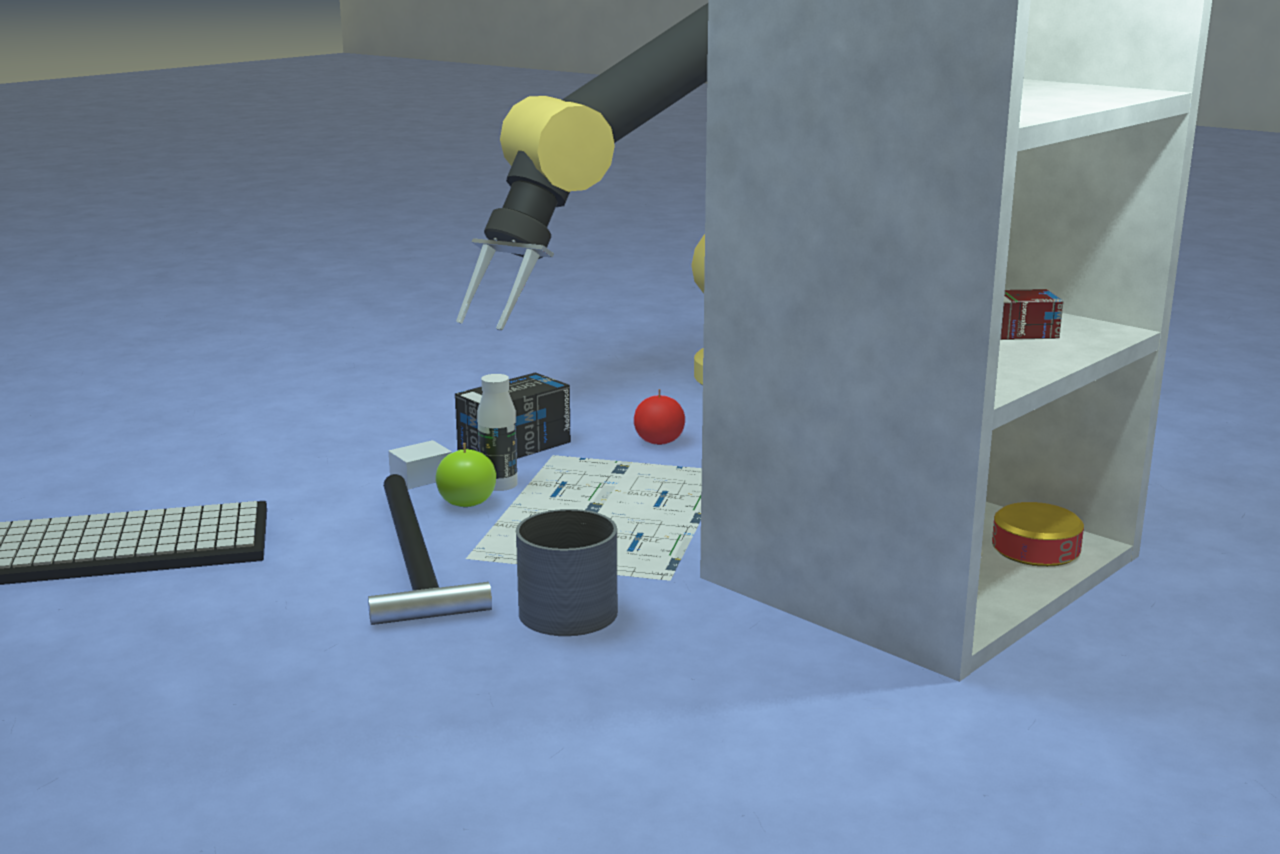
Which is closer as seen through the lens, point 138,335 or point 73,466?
point 73,466

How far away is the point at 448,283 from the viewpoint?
247.1cm

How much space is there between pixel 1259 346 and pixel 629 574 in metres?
1.215

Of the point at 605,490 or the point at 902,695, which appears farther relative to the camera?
the point at 605,490

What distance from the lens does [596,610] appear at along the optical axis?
1259 millimetres

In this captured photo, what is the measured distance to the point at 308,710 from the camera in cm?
114.0

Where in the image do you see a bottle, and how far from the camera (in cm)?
(498, 430), 155.2 cm

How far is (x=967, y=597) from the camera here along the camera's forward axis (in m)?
1.156

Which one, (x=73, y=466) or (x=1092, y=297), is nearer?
(x=1092, y=297)

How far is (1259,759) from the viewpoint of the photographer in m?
1.073

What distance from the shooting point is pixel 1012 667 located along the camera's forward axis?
120.5 centimetres

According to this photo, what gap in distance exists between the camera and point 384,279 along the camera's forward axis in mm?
2499

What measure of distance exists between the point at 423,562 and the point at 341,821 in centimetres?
37.4

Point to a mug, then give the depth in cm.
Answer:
(567, 575), 123.7 cm

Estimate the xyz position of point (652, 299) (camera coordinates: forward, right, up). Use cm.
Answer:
(236.6, 2.1, 21.4)

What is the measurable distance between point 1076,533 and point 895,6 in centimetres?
55.4

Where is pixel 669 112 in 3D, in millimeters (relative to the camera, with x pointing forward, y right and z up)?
(4636, 97, 1036)

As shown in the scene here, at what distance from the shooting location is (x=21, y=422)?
70.57 inches

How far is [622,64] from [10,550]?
35.91 inches
